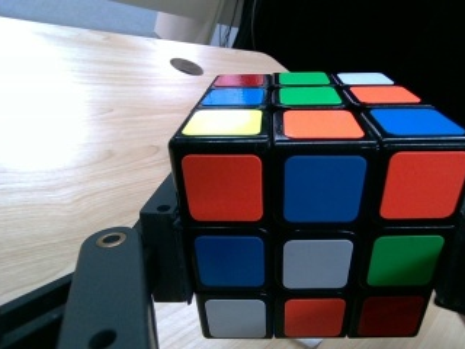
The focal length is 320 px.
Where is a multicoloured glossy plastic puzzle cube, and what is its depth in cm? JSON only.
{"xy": [323, 165], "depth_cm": 6.4}
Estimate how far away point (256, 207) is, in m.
0.070
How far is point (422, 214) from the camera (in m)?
0.070
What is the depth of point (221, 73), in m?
0.496
